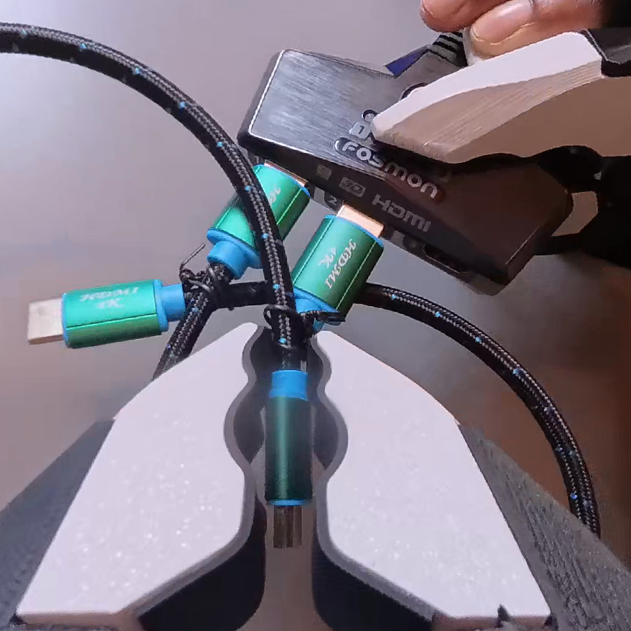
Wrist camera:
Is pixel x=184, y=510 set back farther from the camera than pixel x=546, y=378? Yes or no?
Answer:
No.
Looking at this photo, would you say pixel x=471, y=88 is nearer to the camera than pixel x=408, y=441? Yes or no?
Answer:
No.
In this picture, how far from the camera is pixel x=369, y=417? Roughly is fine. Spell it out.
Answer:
Nine centimetres.
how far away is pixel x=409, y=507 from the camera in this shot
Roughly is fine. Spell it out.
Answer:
Eight centimetres.
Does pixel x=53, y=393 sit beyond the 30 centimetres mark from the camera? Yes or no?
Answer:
No.
